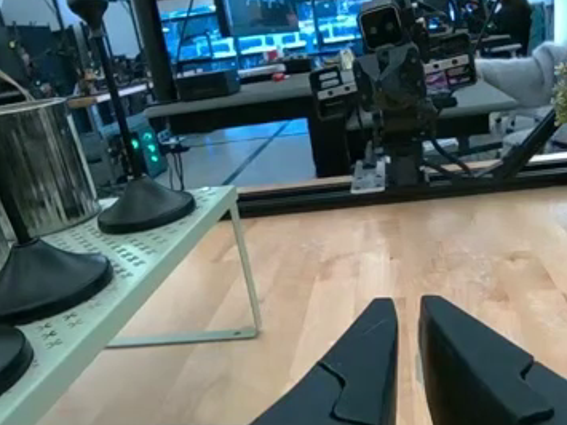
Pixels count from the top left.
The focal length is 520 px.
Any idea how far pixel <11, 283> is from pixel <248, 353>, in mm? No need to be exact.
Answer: 225mm
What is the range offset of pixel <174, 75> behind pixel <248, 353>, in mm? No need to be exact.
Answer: 678mm
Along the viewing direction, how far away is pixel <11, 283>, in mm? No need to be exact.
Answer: 270mm
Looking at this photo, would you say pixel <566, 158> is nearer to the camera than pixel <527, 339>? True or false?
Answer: false
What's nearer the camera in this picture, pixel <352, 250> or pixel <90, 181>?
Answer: pixel <90, 181>
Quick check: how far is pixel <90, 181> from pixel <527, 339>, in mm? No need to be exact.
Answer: 369mm
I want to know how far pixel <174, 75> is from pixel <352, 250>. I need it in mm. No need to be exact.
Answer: 680mm
